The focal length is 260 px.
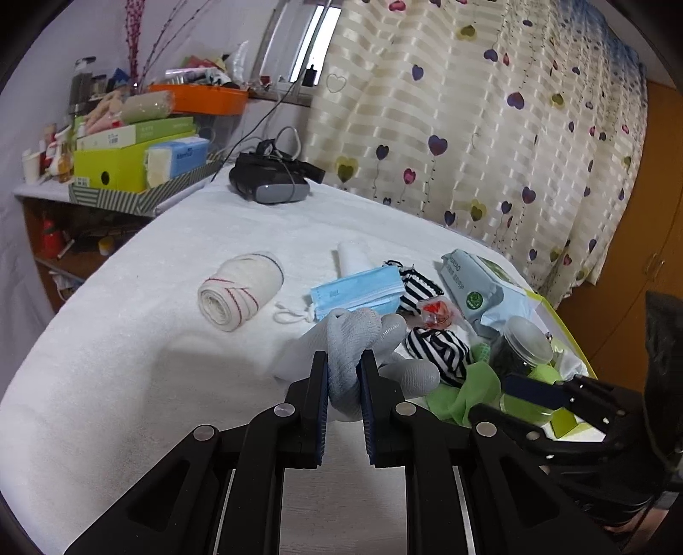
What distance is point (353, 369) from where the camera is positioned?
10.7 cm

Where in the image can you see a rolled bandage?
(239, 290)

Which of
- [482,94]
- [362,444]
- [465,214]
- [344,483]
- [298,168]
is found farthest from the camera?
[465,214]

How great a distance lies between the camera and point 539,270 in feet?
2.95

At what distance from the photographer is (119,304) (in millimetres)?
173

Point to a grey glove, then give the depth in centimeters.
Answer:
(354, 341), 11.0 centimeters

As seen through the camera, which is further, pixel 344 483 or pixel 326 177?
pixel 326 177

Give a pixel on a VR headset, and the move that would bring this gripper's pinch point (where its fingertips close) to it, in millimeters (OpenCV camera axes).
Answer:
(268, 179), offset (-117, -214, 261)

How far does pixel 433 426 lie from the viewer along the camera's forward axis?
6.9cm

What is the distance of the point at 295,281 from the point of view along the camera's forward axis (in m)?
0.28

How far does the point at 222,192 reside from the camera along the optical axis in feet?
1.35

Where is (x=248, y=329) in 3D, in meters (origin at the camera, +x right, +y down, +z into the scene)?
(-0.077, 0.033, 0.207)

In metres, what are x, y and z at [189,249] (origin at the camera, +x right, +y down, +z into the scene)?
(-0.173, -0.047, 0.264)

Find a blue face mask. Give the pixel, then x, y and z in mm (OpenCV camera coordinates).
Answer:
(358,293), at (16, 3, 232)

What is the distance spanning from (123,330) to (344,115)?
0.66m

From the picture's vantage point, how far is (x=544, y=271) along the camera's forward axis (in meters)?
0.91

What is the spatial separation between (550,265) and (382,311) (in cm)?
109.3

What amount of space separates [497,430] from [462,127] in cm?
80.6

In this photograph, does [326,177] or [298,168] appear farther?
[326,177]

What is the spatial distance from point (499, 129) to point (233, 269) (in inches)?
34.04

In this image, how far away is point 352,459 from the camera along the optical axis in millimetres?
147
